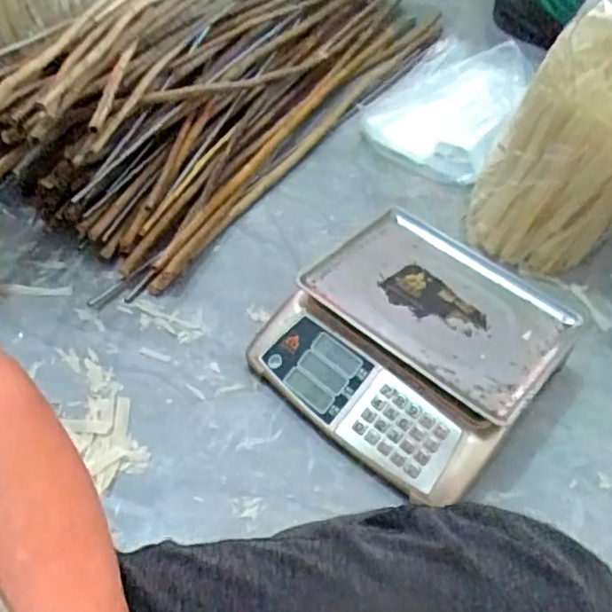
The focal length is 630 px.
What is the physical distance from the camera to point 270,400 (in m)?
0.852

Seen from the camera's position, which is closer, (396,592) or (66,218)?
(396,592)

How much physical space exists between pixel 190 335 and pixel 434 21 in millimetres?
1215

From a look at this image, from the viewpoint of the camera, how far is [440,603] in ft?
1.030

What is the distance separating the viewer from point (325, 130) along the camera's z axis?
1.353 m

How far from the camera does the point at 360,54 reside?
1.535 metres

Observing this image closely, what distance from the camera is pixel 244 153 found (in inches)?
45.59

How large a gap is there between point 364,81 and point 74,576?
1.392 metres

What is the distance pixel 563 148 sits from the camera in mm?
886

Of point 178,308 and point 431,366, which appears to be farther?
point 178,308

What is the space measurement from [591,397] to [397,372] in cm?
31.8

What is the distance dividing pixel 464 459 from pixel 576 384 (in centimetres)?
25.6

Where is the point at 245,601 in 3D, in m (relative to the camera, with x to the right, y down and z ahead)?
(-0.031, 0.153, 0.324)

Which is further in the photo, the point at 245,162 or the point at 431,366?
the point at 245,162

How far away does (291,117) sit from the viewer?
1301 mm

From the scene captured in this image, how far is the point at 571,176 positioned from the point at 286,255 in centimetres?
44.8

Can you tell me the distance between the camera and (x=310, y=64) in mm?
1454

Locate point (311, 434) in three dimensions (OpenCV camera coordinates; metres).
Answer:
(0.008, 0.167, 0.818)

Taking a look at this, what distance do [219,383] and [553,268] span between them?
0.594 meters

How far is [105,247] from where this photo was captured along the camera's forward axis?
95.9 cm

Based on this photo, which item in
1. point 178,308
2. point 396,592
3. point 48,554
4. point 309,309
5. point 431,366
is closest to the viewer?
point 48,554

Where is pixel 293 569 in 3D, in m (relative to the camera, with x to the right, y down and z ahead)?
(-0.007, 0.144, 0.342)

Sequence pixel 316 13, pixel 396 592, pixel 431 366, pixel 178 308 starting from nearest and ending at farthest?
pixel 396 592, pixel 431 366, pixel 178 308, pixel 316 13
